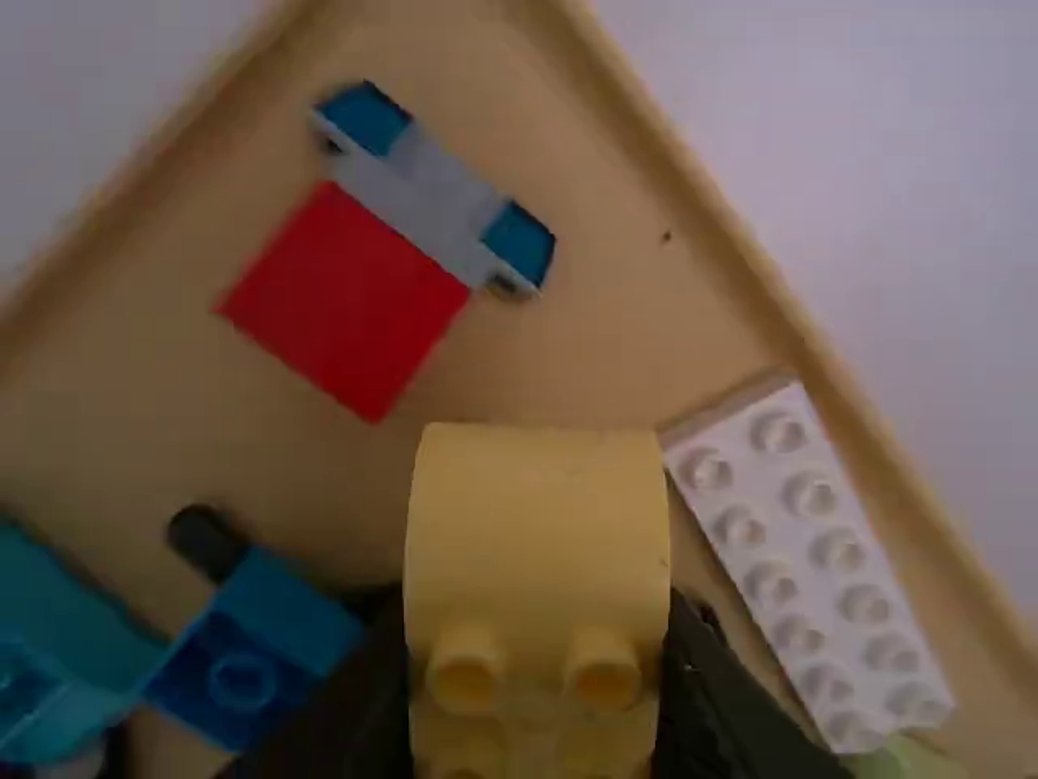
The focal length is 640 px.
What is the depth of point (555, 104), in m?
0.114
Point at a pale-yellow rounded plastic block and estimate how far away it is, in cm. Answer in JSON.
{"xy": [539, 552], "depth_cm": 7.8}
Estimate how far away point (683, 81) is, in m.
0.116
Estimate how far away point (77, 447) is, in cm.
13.8
